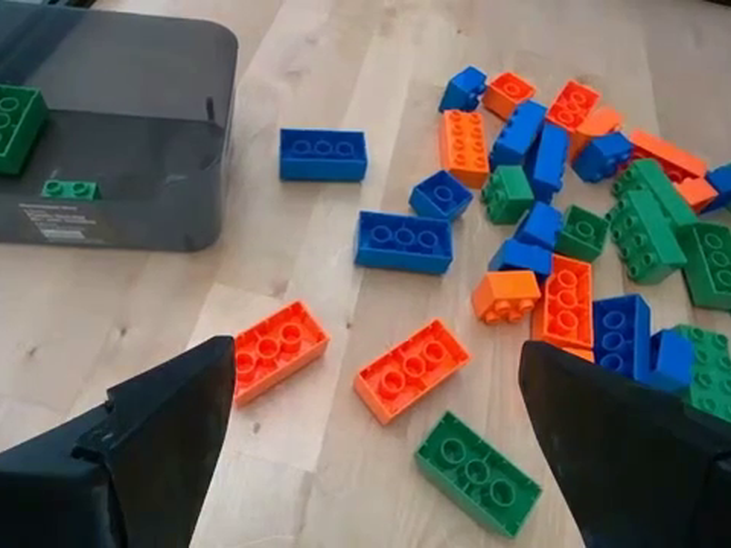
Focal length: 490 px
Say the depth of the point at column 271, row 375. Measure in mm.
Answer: ~274 mm
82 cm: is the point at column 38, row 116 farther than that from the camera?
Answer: no
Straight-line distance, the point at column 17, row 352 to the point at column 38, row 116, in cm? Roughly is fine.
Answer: ~18 cm
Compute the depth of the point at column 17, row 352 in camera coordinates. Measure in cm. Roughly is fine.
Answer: ~28 cm
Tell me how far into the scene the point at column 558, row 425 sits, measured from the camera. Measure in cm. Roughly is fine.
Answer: ~9 cm
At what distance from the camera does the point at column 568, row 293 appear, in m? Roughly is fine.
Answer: ~0.33 m
